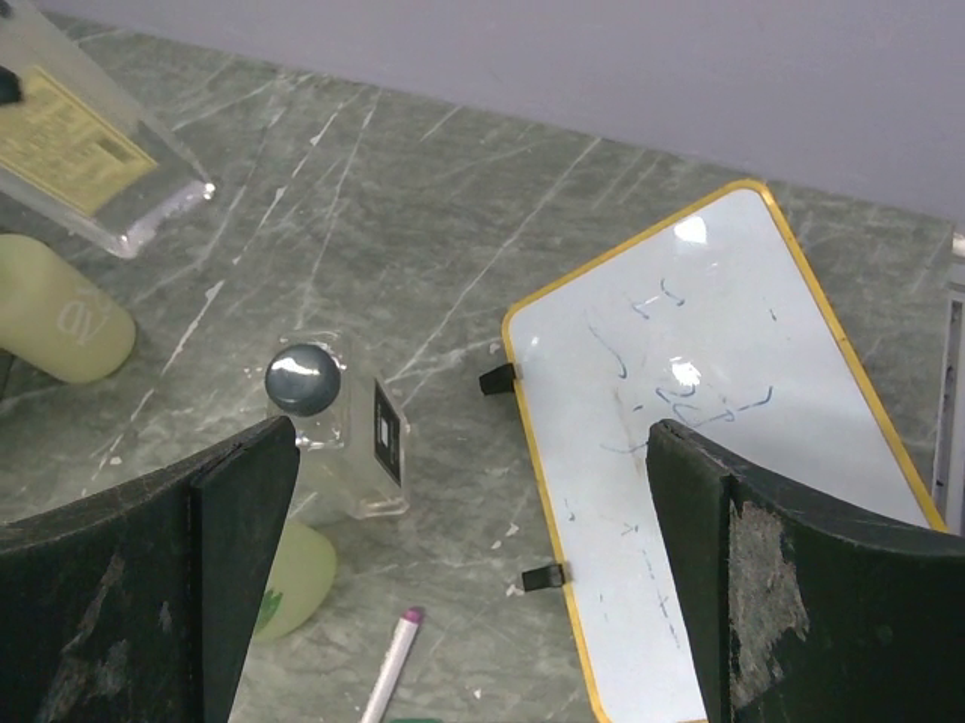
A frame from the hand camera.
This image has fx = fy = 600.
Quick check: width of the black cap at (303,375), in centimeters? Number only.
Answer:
3.7
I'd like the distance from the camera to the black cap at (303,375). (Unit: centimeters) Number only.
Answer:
29.0
